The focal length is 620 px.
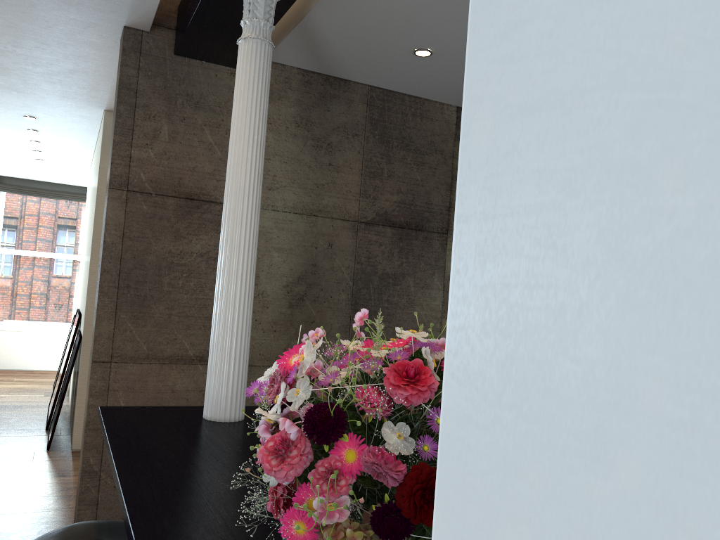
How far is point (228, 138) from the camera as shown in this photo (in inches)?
155

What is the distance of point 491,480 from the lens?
0.99 ft

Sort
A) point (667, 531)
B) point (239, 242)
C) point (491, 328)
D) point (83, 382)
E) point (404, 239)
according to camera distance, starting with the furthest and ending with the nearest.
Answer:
point (83, 382), point (404, 239), point (239, 242), point (491, 328), point (667, 531)

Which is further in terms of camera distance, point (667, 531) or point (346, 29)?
point (346, 29)

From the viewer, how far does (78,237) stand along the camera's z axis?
406 inches

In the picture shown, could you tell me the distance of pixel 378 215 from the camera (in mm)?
4379

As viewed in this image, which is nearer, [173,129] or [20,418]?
[173,129]

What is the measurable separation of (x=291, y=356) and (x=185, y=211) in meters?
2.82

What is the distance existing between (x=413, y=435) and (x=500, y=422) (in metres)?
0.84

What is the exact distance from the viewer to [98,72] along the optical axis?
4.53 m

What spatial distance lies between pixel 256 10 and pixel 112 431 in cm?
186

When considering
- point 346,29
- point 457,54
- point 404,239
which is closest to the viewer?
point 346,29

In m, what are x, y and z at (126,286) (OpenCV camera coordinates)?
(-1.37, 0.10, 3.66)

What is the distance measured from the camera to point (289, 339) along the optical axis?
13.4 ft

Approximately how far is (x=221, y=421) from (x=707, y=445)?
8.54 feet

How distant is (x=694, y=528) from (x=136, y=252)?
12.4 ft

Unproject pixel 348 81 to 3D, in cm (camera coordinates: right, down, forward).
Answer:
(-8, -129, 429)

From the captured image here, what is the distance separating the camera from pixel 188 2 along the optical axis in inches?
135

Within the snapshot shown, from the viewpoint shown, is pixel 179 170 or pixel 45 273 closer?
pixel 179 170

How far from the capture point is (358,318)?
1.14m

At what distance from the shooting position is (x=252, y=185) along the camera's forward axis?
2713 mm

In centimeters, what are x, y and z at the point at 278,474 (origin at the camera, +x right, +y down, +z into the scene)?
(-14, 34, 105)

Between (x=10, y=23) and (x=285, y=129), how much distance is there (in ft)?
5.73
